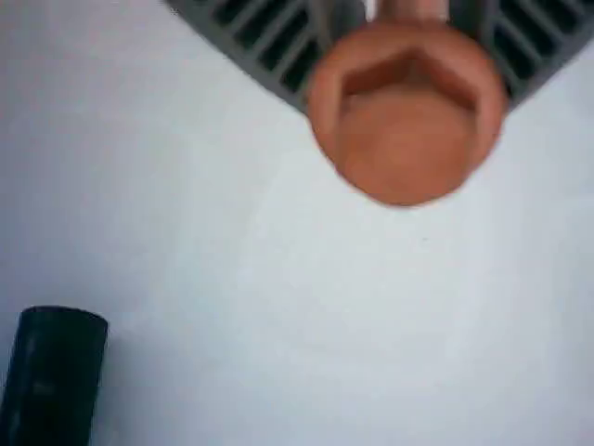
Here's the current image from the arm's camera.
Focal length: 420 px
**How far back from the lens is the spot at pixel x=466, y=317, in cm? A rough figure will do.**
approx. 24 cm

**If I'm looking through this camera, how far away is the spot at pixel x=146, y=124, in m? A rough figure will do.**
approx. 0.21 m

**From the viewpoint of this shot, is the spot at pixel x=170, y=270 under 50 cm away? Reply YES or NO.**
YES

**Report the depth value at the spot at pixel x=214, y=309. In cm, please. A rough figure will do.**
approx. 25 cm

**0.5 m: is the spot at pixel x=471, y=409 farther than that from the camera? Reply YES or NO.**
NO

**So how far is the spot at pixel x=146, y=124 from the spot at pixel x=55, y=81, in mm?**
approx. 48 mm

